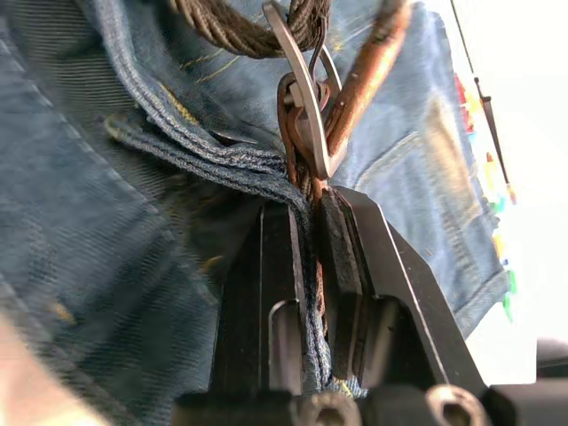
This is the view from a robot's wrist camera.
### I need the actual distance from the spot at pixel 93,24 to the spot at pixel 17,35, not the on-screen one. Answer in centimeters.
1.7 cm

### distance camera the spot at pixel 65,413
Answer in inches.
2.9 in

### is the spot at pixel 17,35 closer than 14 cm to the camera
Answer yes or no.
yes

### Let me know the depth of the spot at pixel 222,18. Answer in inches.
3.7 in

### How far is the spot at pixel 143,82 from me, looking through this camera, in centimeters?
9.0 cm

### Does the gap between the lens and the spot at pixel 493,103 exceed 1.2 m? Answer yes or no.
no

